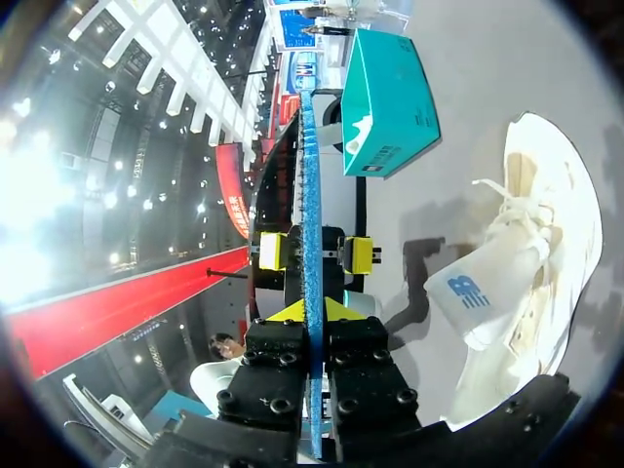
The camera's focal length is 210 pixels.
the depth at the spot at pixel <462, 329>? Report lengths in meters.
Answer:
Maybe 0.080 m.
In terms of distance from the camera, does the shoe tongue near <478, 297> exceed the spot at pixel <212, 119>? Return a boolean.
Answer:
false
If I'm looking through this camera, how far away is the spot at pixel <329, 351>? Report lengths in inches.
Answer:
2.9 in or so.
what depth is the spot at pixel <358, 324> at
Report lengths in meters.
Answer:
Estimated at 0.081 m.
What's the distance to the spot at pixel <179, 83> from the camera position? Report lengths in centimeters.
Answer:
The camera is 376.0 cm from the spot at pixel <179, 83>.
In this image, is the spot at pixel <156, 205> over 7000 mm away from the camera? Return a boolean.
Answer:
false
